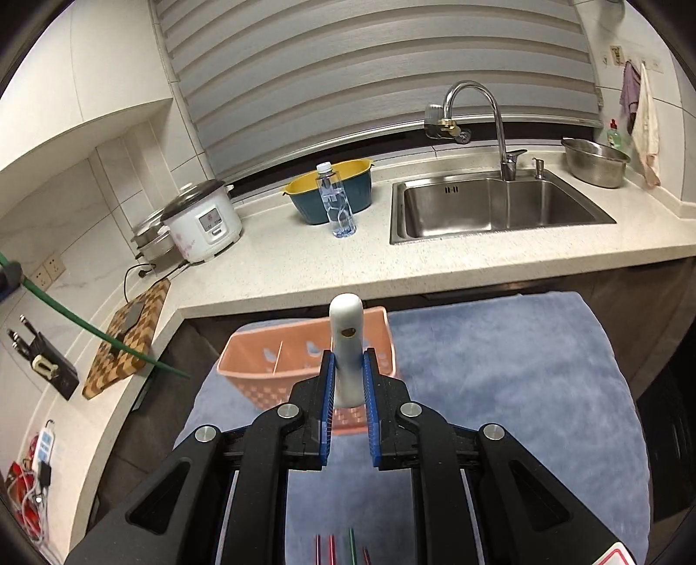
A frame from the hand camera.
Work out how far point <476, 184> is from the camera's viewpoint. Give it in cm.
The depth is 77.3 cm.
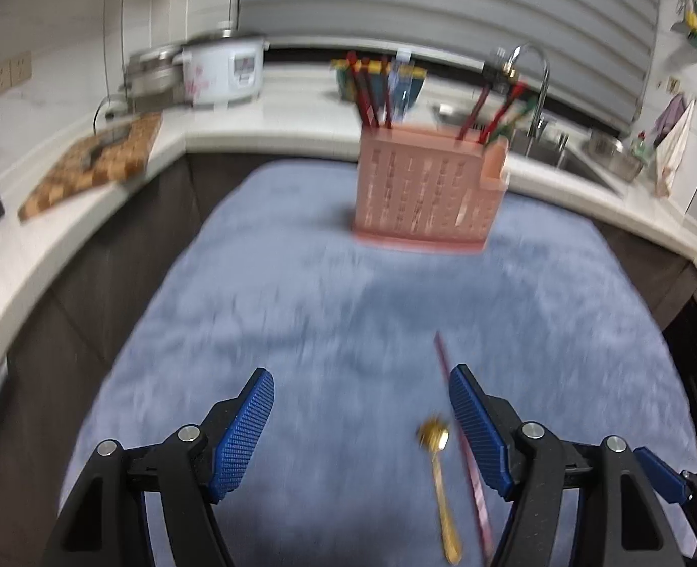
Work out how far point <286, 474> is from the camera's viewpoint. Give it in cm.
The depth is 19.0 cm.
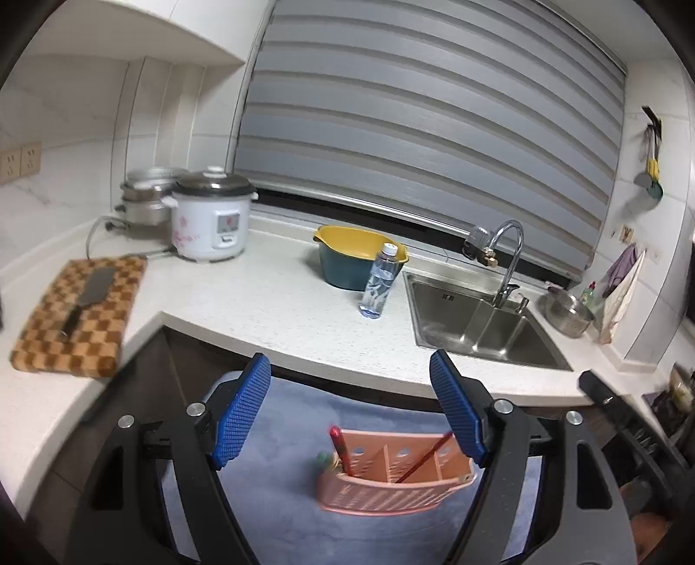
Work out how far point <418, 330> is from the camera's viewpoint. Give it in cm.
The depth is 64.1 cm.
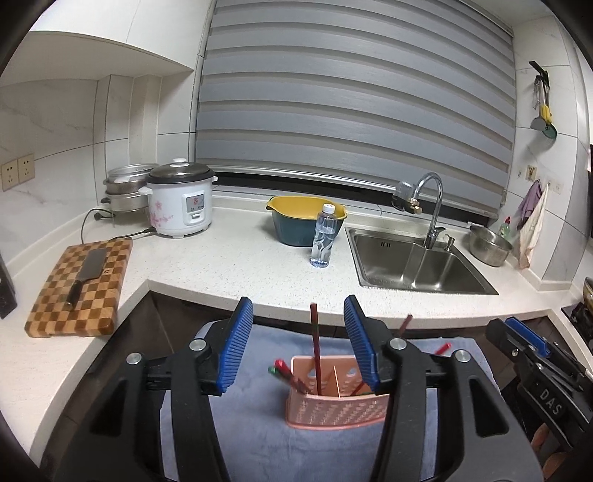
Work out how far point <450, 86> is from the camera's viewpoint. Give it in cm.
The depth is 71.8 cm.
